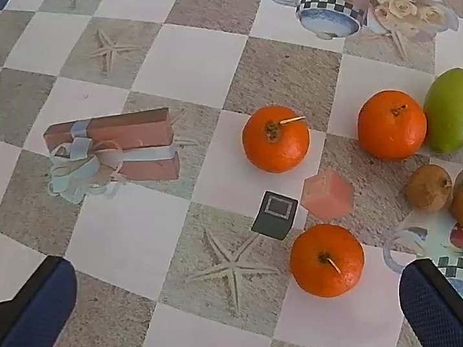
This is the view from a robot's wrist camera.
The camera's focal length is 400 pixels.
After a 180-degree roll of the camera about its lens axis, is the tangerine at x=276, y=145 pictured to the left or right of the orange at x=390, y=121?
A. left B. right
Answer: B. right
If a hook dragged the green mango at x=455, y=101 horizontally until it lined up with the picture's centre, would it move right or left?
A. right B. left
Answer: B. left
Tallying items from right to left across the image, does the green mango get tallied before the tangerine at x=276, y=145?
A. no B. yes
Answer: B. yes
